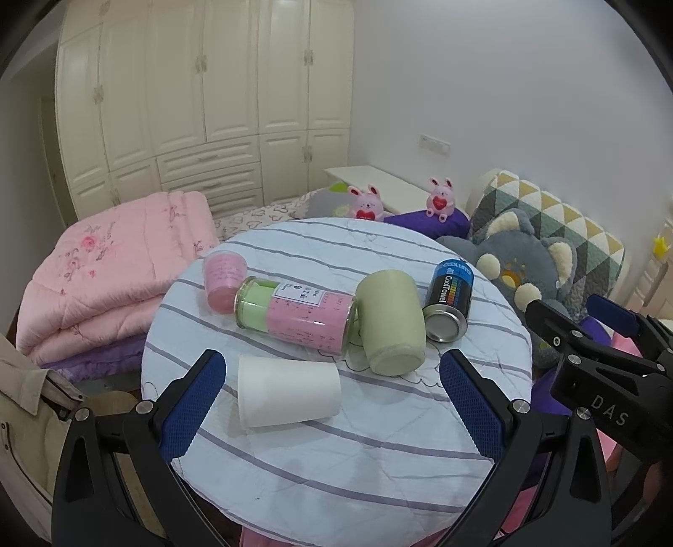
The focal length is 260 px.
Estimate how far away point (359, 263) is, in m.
0.430
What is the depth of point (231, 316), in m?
0.327
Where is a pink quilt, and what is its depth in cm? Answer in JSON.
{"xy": [125, 276], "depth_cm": 63.4}
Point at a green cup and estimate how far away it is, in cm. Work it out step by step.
Pixel: (389, 304)
Endpoints: (385, 270), (398, 375)
Size in pixels = √((398 − 385)² + (375 − 270)²) = 106 px
True size ≈ 11.8 cm
Distance from the camera = focal length × true size / size in pixels = 260 × 11.8 / 106 = 28.9 cm
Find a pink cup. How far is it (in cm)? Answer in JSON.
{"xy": [225, 270], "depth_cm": 32.4}
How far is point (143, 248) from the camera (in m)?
0.771
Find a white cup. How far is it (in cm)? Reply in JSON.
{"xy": [279, 392], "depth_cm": 19.0}
